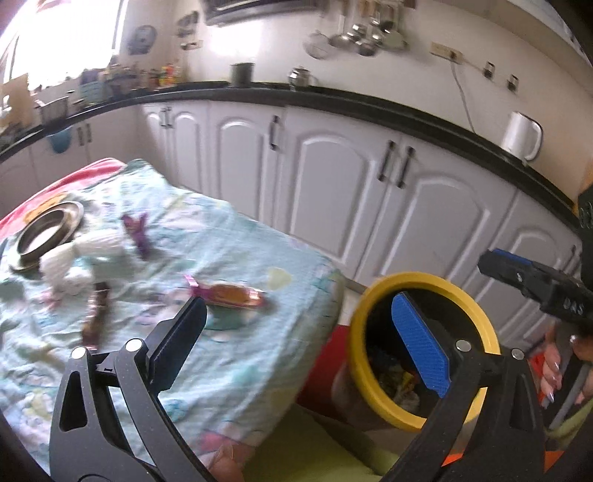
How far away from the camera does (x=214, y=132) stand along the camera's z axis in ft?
2.911

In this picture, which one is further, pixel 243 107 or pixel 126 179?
pixel 243 107

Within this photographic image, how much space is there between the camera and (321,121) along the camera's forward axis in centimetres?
64.6

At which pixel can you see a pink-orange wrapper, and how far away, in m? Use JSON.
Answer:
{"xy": [230, 295], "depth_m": 0.218}

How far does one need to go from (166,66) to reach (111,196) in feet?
5.671

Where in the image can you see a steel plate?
(45,234)

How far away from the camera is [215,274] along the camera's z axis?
24.7 centimetres

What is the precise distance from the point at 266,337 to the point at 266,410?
70 millimetres

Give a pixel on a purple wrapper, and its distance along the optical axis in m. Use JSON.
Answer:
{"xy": [137, 232], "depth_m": 0.248}

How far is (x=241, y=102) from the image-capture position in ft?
2.454

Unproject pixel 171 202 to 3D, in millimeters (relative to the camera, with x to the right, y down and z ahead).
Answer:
(-212, -57, 343)

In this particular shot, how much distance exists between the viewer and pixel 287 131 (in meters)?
0.722

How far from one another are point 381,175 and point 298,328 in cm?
56.3

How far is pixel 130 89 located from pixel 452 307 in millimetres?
2332

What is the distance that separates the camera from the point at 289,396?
0.163 metres

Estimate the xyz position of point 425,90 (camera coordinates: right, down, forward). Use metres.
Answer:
(0.630, -0.710, 0.811)

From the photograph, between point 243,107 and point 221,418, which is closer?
point 221,418

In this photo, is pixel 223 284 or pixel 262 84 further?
pixel 262 84

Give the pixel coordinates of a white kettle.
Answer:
(521, 135)

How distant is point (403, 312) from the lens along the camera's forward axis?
0.102 meters

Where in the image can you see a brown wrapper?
(96, 312)

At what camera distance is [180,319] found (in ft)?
0.278

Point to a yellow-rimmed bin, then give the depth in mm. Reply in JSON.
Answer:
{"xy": [478, 315], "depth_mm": 287}
